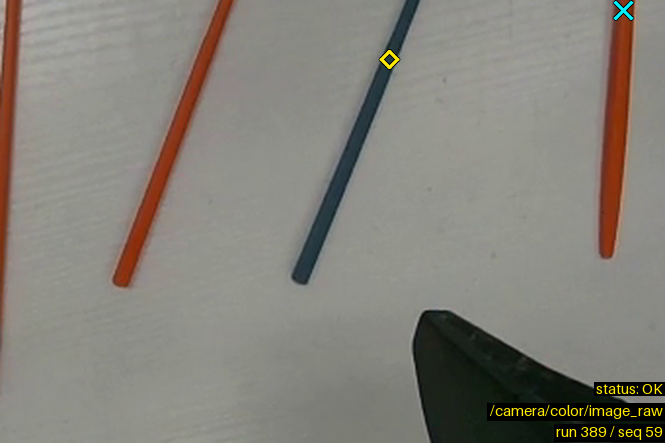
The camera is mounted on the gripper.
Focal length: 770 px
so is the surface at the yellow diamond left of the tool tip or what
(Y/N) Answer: N.
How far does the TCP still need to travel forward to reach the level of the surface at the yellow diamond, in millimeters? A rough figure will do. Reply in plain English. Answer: 164 mm along the approach axis.
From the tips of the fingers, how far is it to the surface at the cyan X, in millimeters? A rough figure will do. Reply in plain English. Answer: My estimate: 250 mm.
